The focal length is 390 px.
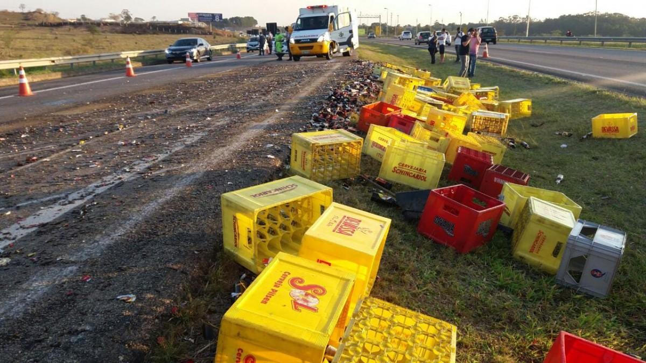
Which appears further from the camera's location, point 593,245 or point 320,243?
point 593,245

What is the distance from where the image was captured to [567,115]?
327 inches

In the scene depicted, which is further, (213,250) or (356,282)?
(213,250)

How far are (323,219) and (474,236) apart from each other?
1551mm

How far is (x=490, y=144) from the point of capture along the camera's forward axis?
5.65m

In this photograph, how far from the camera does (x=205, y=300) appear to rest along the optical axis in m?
2.75

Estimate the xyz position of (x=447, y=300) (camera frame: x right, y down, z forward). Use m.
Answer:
(0.96, 0.93, 3.04)

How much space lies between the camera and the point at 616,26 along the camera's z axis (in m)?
65.1

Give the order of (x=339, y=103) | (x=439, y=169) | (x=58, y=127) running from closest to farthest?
1. (x=439, y=169)
2. (x=58, y=127)
3. (x=339, y=103)

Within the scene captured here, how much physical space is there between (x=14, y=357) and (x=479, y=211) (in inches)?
134

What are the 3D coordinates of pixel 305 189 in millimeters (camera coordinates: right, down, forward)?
(-151, 65, 3373)

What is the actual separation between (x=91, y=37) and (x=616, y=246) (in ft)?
154

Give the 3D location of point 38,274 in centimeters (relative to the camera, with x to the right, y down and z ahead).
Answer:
(-204, 67, 280)

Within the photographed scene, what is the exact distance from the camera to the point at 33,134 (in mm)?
6387

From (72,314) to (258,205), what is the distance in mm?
1337

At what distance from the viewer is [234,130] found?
264 inches

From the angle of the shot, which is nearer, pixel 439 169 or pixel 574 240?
pixel 574 240

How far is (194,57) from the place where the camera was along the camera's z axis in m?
20.9

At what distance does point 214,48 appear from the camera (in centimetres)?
3048

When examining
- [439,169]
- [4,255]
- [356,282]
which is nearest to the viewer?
[356,282]

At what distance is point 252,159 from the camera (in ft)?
17.2

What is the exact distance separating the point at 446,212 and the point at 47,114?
801 centimetres

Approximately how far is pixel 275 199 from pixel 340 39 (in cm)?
1930
